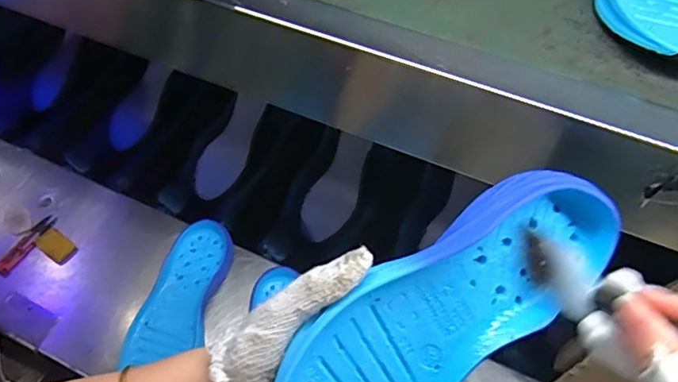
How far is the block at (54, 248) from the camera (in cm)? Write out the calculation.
Edge pixels: (41, 234), (71, 258)
Physical span: about 5.5 cm
Apparent span = sqrt((71 - 41)^2 + (258 - 234)^2) = 38 px
Focal length: about 510 px
Distance from the camera = focal length * physical span / apparent span = 510 * 5.5 / 38 = 73.8 cm
